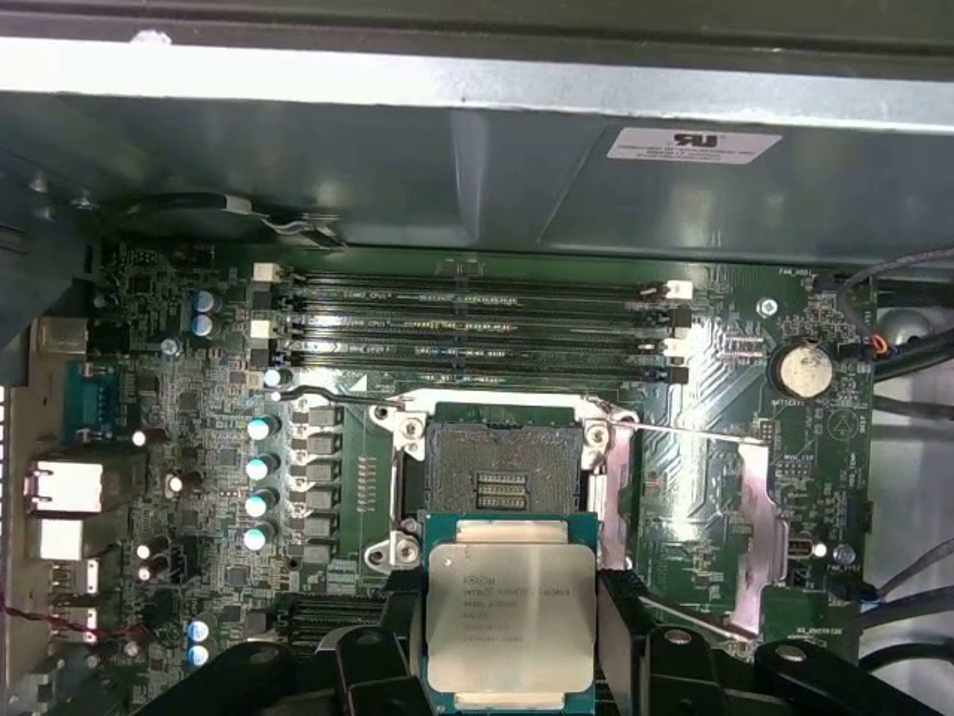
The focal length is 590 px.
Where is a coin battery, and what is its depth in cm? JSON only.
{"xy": [805, 369], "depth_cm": 22.3}
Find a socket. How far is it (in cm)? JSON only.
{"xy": [500, 470], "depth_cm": 22.5}
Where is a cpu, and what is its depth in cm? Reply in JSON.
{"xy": [510, 598], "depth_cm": 14.5}
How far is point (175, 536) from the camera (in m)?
0.228
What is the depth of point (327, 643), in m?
0.107
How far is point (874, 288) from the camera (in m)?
0.229
